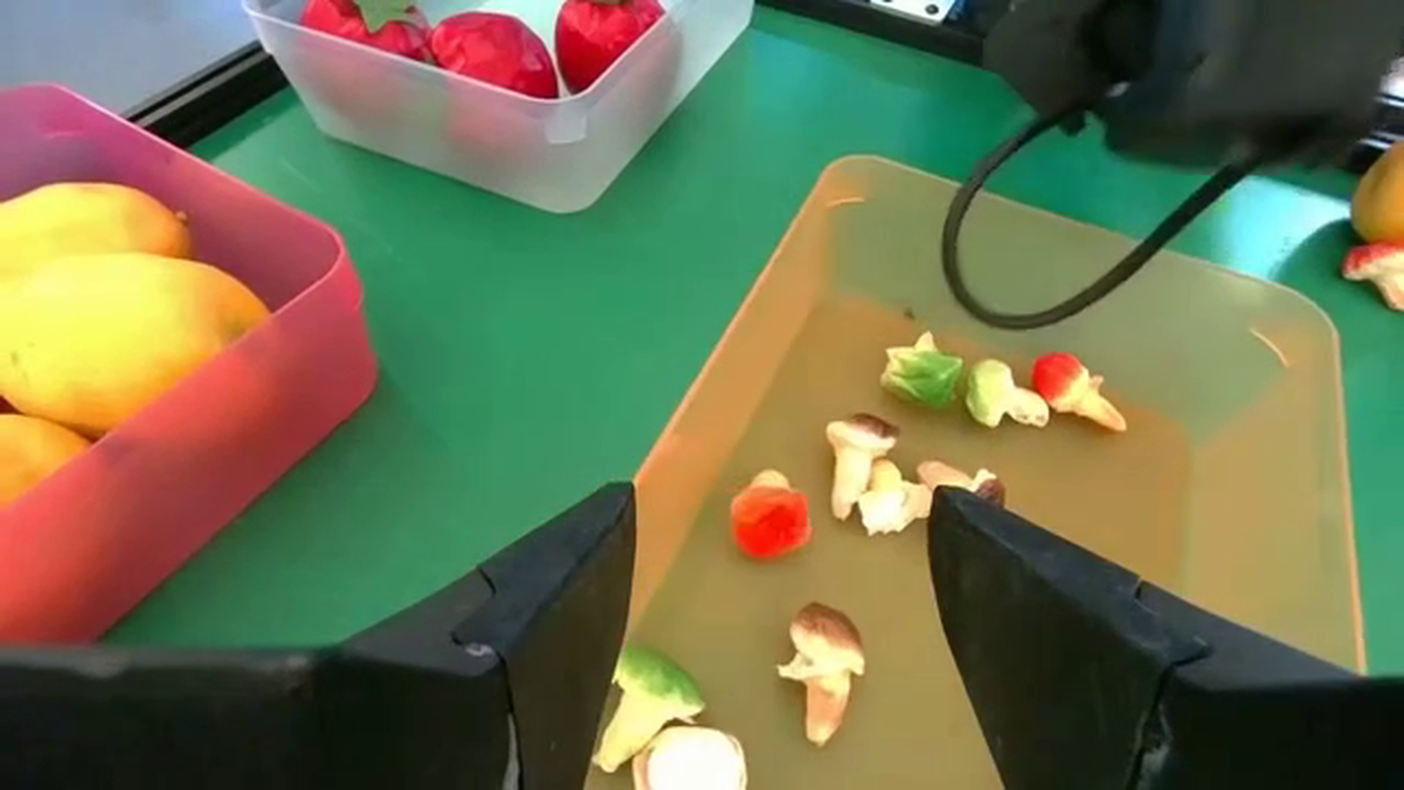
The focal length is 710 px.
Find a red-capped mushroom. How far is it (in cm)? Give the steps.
Location: (1069, 387)
Edge pixels: (1037, 360), (1124, 431)
Span in pixels = sqrt((1124 - 1037)^2 + (431 - 360)^2) = 112 px
Real span: about 4.4 cm
Depth = focal length * real span / span in pixels = 710 * 4.4 / 112 = 27.9 cm
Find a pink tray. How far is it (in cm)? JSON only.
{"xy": [123, 514], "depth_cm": 20.9}
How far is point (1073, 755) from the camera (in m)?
0.069
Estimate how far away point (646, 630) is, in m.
0.235
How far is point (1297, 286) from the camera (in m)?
0.348
